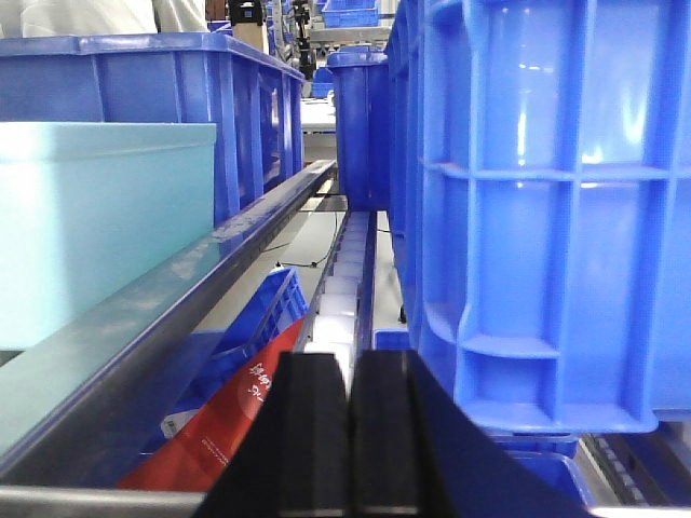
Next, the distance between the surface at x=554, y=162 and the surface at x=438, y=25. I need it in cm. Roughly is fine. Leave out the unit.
7
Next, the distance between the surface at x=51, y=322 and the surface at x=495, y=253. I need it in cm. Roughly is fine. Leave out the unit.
20
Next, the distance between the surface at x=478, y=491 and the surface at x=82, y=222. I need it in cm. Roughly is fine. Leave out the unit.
25
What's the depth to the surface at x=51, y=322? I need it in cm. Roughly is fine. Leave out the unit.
25
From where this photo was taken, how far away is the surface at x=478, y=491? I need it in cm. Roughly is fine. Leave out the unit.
7
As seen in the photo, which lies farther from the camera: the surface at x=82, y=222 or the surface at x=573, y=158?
surface at x=82, y=222
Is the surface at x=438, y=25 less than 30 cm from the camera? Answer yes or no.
yes
